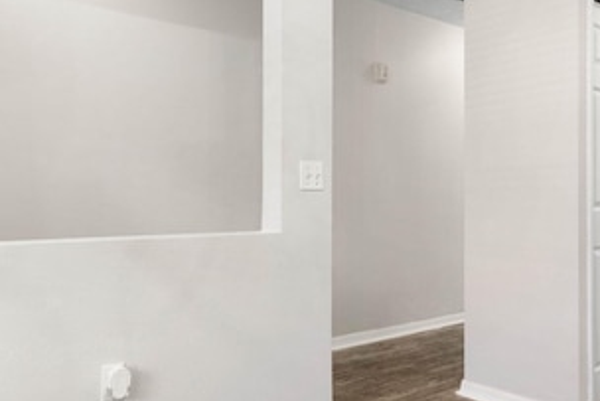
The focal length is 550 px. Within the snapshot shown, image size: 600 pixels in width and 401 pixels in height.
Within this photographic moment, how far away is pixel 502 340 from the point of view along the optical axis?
9.68 ft

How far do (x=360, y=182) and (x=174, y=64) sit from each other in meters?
1.66

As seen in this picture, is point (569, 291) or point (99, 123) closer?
point (569, 291)

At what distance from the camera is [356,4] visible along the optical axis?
4.26 meters

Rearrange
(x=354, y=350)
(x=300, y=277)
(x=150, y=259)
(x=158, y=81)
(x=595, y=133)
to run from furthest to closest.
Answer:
(x=354, y=350) > (x=158, y=81) > (x=595, y=133) > (x=300, y=277) > (x=150, y=259)

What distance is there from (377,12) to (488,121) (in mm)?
1769

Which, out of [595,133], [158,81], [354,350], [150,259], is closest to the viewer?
[150,259]

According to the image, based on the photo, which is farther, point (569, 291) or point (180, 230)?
point (180, 230)

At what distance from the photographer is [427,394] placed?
124 inches

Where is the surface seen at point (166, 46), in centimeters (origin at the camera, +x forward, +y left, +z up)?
(342, 81, 95)

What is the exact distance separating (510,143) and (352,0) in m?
1.93

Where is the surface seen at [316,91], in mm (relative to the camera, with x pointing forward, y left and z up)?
(2312, -75, 455)

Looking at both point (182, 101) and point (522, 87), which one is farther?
point (182, 101)

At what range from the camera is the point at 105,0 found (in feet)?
10.5

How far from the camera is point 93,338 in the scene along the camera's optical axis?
5.98 ft

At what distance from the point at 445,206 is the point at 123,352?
11.7 ft

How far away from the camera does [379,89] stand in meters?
4.40

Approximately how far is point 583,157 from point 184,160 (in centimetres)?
225

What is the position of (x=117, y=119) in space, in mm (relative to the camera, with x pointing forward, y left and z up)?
(3229, 1050, 469)

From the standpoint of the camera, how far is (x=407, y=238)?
4.58m

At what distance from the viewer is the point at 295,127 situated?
2248 mm

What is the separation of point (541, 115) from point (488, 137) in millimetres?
325

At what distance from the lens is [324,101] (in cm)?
234
